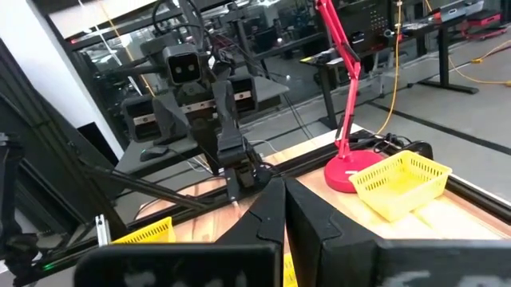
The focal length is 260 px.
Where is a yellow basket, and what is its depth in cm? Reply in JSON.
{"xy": [398, 184], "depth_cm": 57.0}
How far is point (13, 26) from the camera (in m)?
2.63
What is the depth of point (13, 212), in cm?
63.5
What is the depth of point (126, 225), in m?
0.71
